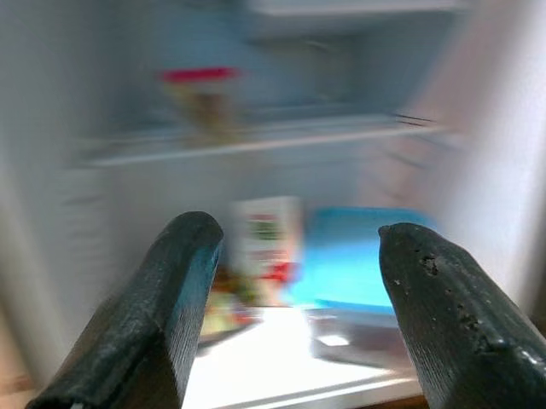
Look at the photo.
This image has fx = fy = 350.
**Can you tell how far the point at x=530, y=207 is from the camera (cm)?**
26.9 centimeters

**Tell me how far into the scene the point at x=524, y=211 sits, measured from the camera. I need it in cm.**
27.4 centimeters

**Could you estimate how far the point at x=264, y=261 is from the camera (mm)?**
372 millimeters

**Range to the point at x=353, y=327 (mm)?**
289 millimeters

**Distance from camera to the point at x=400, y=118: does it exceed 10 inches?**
yes

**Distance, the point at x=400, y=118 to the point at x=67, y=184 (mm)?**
355 millimeters

